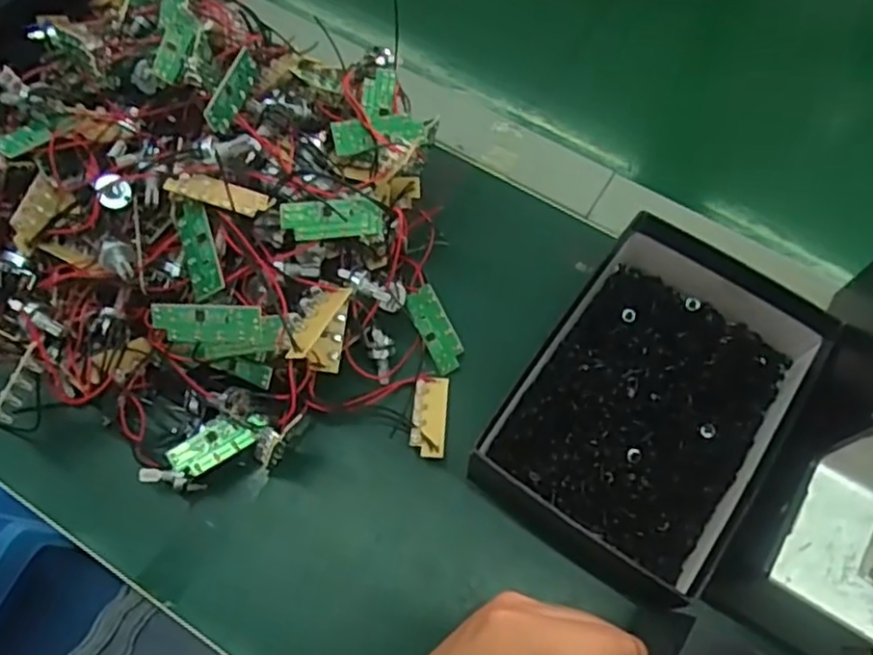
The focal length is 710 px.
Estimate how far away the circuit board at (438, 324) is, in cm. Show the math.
Opposite edges: (414, 291), (455, 370)
Actual size ≈ 4.9 cm
Size in pixels = √((455 − 414)² + (370 − 291)²) = 89 px
Distance = focal length × actual size ÷ size in pixels = 710 × 4.9 ÷ 89 = 39.1 cm
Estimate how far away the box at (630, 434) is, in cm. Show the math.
Opposite edges: (742, 264), (566, 557)
Actual size ≈ 17.0 cm
Size in pixels = √((742 − 566)² + (557 − 264)²) = 342 px
Distance = focal length × actual size ÷ size in pixels = 710 × 17.0 ÷ 342 = 35.3 cm
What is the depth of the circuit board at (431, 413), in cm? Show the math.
Opposite edges: (431, 377), (426, 458)
Actual size ≈ 4.2 cm
Size in pixels = √((431 − 426)² + (458 − 377)²) = 81 px
Distance = focal length × actual size ÷ size in pixels = 710 × 4.2 ÷ 81 = 36.8 cm
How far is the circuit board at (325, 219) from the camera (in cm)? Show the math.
Opposite edges: (279, 219), (383, 214)
Actual size ≈ 4.8 cm
Size in pixels = √((383 − 279)² + (219 − 214)²) = 104 px
Distance = focal length × actual size ÷ size in pixels = 710 × 4.8 ÷ 104 = 32.8 cm
